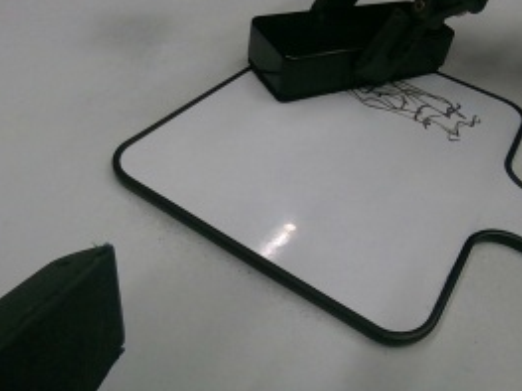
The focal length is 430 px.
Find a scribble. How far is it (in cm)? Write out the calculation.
Position in the image: (395, 98)
Opposite edges: (370, 87), (466, 126)
Span in the image = √((466 - 370)² + (126 - 87)²) = 104 px
Actual span ≈ 6.2 cm
Depth = focal length × actual span / span in the image = 430 × 6.2 / 104 = 25.6 cm
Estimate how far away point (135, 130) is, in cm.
22.4
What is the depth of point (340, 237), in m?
0.188
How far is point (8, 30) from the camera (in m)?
0.275
